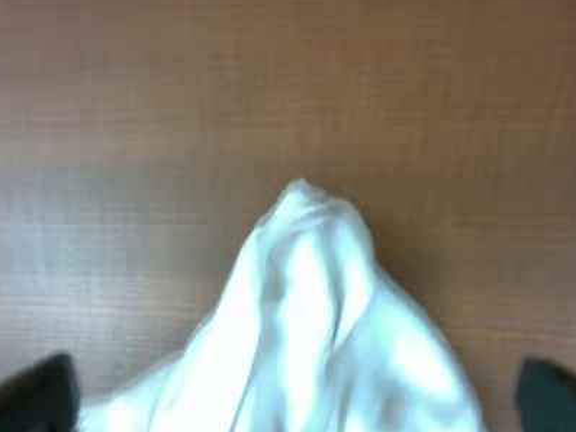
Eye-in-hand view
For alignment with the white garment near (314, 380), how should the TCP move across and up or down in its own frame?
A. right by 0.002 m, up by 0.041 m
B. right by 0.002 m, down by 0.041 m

B. right by 0.002 m, down by 0.041 m

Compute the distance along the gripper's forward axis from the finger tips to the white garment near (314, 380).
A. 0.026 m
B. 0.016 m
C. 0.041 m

C. 0.041 m

